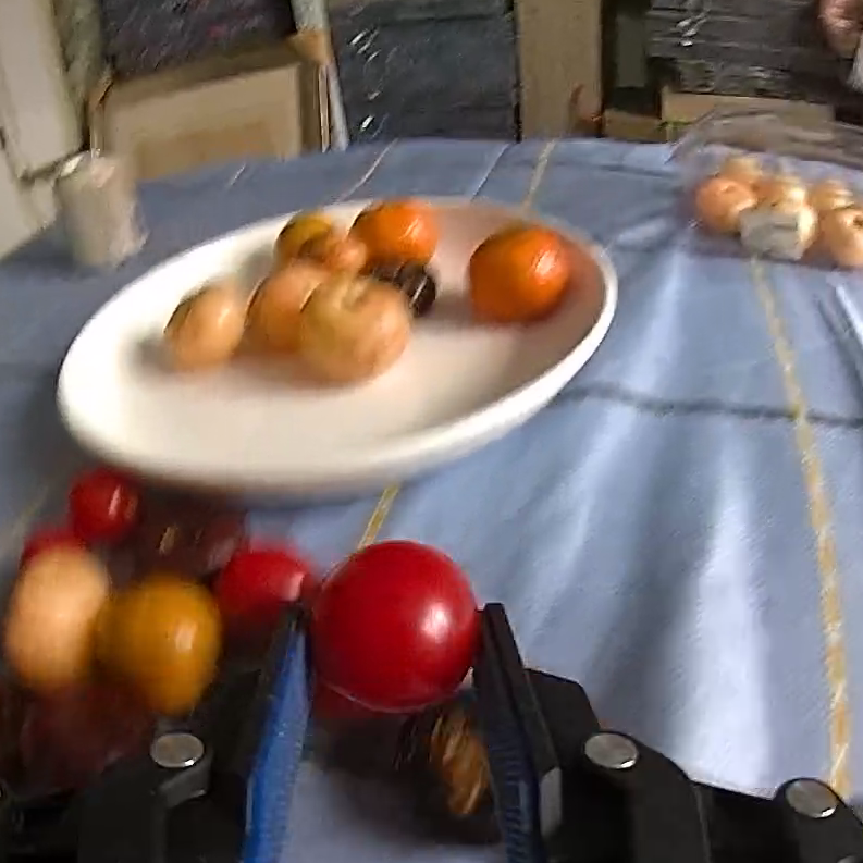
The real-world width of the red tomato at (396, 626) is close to 3.0 centimeters.
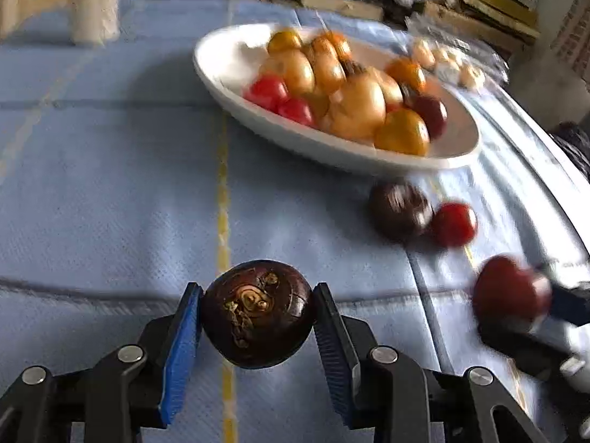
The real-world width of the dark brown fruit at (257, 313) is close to 4.0 centimeters.
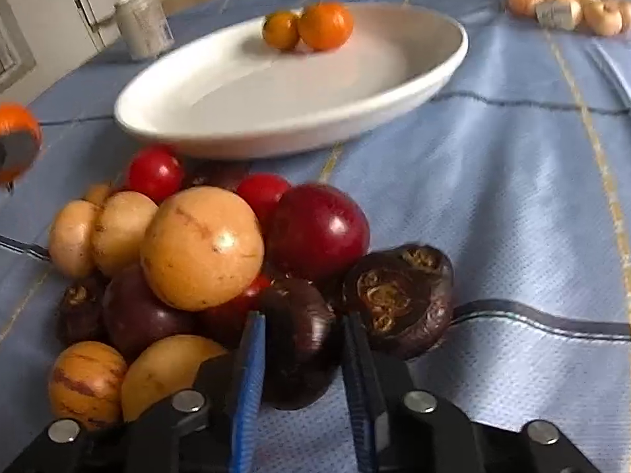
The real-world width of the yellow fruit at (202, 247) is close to 4.2 centimeters.
